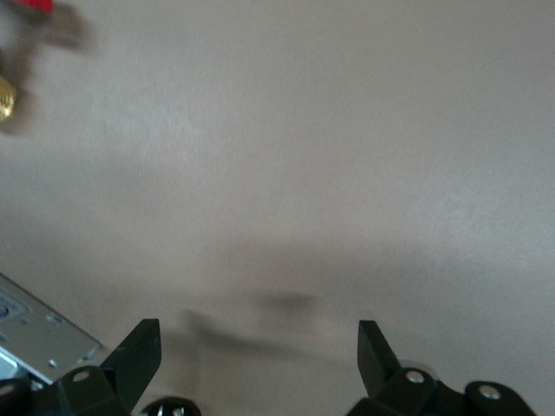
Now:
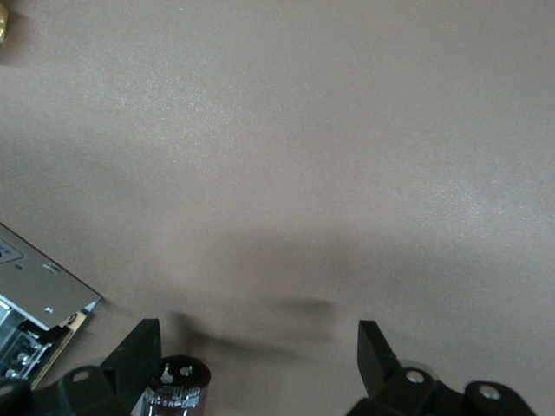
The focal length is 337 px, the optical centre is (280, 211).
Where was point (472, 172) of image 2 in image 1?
[437, 225]
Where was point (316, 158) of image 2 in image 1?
[295, 214]
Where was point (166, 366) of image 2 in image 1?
[160, 408]
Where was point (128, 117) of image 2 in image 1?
[125, 180]
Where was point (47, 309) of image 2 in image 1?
[50, 363]
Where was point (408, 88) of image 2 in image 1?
[377, 151]
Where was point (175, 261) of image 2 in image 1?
[168, 309]
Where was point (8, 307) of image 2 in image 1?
[16, 364]
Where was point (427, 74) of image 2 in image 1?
[394, 137]
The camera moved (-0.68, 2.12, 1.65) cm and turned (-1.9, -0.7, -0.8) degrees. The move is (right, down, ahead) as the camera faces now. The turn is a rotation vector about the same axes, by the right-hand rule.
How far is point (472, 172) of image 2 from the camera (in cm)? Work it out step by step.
In image 1: (437, 225)
Lens distortion: small
With the camera's turn undone = (437, 225) rotated by (1.9, 0.7, 0.8) degrees = (442, 216)
Parallax in y = 216 − 172 = 44 px
Pixels from centre = 216 − 211 = 5 px
Depth = (focal length × move down − pixels from centre × move ahead) / parallax = (337 × 2.12 − 5 × 1.65) / 44 = (714.44 − 8.25) / 44 = 706.19 / 44 = 16.0 cm
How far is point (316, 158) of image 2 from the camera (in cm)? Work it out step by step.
In image 1: (295, 214)
Lens distortion: small
With the camera's turn undone = (295, 214) rotated by (1.9, 0.7, 0.8) degrees = (299, 203)
Parallax in y = 203 − 158 = 45 px
Pixels from centre = 203 − 211 = -8 px
Depth = (focal length × move down − pixels from centre × move ahead) / parallax = (337 × 2.12 − (-8) × 1.65) / 45 = (714.44 − (-13.2)) / 45 = 727.64 / 45 = 16.2 cm
